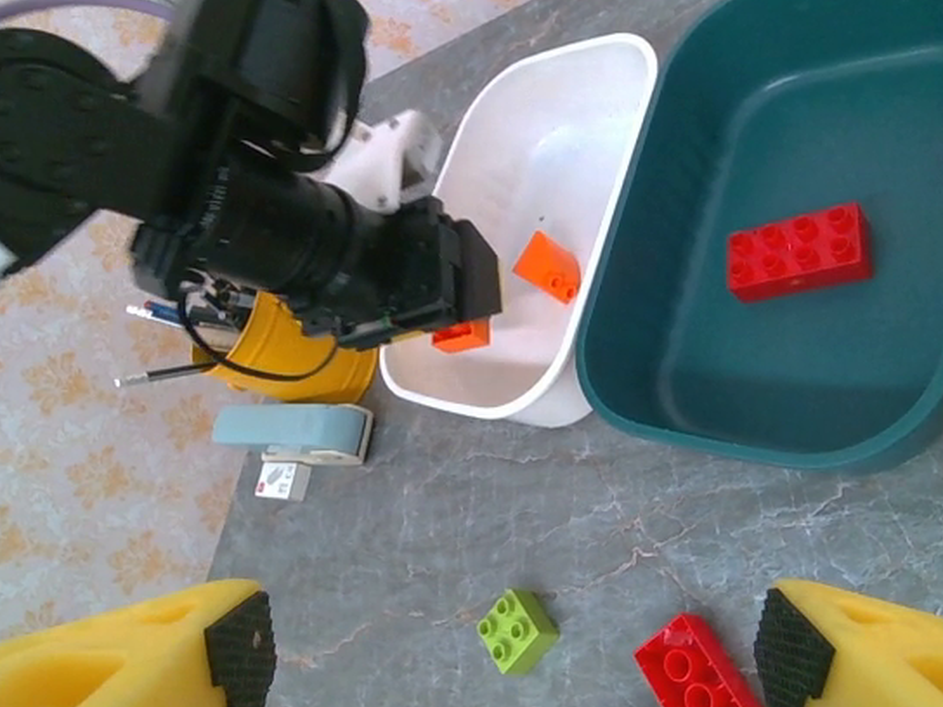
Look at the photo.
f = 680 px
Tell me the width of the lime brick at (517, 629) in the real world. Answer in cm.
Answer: 3.9 cm
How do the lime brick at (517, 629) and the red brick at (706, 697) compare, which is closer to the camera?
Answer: The red brick
